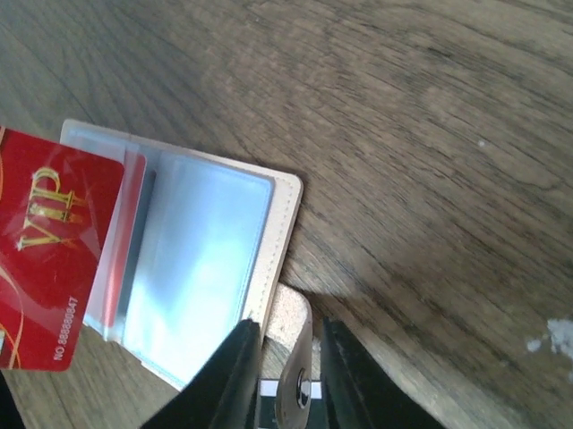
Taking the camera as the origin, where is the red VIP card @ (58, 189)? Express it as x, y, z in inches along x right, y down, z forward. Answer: [-3.0, -0.3, 4.5]
